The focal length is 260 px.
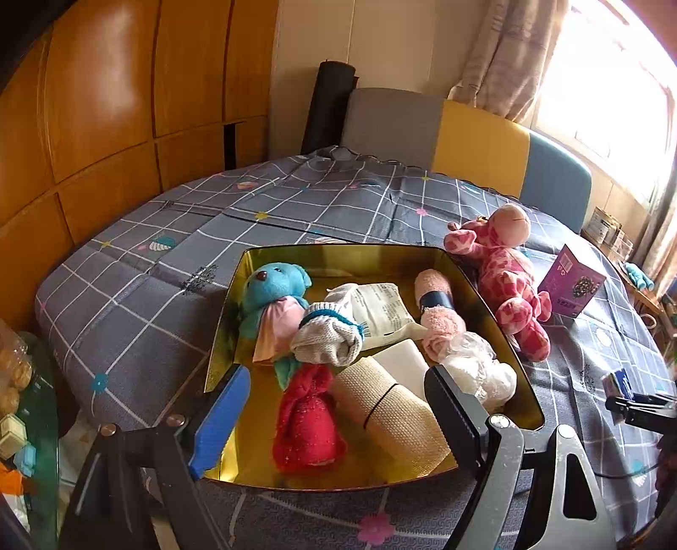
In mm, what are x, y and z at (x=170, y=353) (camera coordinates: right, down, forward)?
(-186, 65, 243)

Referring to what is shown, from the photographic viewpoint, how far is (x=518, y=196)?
78.4 centimetres

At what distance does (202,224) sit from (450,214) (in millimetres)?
579

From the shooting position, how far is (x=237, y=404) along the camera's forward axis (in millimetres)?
94

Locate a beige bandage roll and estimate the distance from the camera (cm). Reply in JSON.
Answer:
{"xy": [389, 406], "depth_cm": 17.1}

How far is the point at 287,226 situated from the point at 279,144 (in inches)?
42.45

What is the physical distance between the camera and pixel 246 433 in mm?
194

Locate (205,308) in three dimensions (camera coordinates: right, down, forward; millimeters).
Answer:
(-167, 17, 300)

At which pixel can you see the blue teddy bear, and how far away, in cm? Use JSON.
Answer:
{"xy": [273, 305], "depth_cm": 25.2}

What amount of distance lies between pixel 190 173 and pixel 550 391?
118.7 cm

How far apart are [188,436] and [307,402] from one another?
12.8cm

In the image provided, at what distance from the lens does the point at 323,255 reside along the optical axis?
343 mm

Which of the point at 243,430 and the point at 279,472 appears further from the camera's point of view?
the point at 243,430

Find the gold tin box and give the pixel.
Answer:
(478, 288)

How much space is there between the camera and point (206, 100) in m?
0.708

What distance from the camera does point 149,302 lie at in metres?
0.294

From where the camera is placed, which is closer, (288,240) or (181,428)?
(181,428)

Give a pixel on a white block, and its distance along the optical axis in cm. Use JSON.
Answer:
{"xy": [402, 360], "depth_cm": 22.1}

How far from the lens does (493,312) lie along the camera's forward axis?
0.282 m

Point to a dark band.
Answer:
[438, 309]

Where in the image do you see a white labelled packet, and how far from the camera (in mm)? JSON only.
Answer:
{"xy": [381, 309], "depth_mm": 275}

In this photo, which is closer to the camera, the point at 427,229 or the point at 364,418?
the point at 364,418

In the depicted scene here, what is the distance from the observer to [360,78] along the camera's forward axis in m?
0.896
